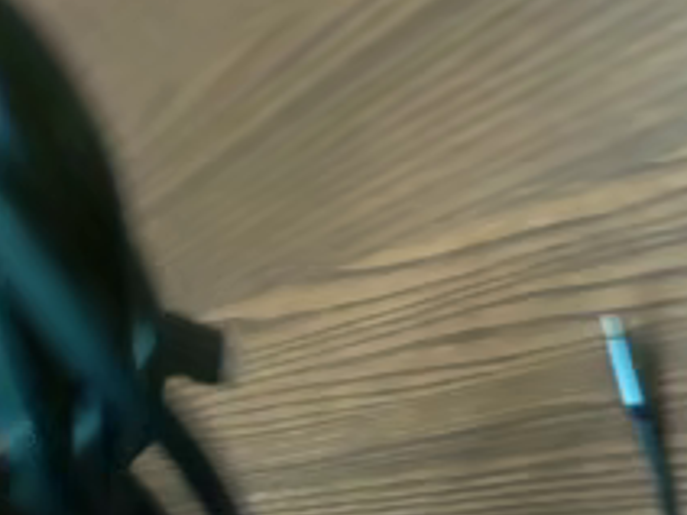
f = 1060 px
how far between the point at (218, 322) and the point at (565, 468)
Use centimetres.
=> 18.8 cm
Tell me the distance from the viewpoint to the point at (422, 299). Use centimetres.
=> 38.6 cm
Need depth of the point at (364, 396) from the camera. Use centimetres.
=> 39.8 cm
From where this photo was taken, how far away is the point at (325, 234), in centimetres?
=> 42.8 cm
